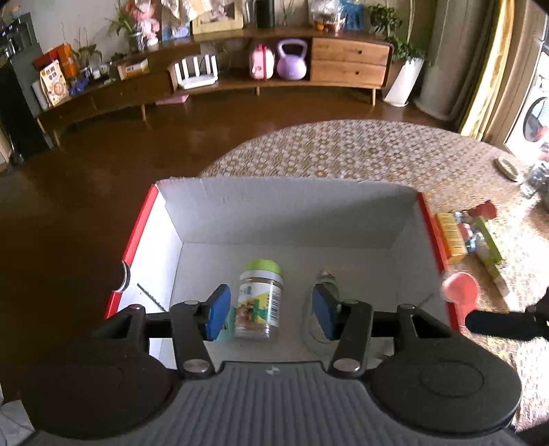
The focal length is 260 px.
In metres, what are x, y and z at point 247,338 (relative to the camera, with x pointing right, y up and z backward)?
(-0.023, -0.105, -0.231)

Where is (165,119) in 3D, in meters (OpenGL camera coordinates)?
(-0.699, 0.719, -1.479)

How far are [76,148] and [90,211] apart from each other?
0.77 metres

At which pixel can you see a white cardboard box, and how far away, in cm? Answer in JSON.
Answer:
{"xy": [281, 213], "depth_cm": 27.3}

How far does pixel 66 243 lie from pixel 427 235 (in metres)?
1.36

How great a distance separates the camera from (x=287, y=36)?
1.16 m

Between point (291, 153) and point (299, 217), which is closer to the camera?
point (299, 217)

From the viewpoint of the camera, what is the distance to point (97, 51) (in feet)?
3.90

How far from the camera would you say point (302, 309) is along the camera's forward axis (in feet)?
0.88

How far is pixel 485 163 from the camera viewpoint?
43.8 centimetres

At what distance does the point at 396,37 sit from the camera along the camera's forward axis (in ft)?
3.78

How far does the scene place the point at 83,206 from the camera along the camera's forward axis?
107.6 cm

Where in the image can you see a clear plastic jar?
(259, 302)

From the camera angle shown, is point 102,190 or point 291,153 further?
point 102,190

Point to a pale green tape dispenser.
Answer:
(327, 280)

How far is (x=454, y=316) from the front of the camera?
0.16 m

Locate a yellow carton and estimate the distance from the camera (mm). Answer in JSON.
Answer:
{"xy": [452, 237], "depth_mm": 287}

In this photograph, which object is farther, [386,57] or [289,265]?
[386,57]

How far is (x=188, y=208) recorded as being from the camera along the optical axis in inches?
10.81

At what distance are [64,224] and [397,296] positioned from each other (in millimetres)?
1434

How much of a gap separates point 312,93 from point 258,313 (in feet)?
5.69
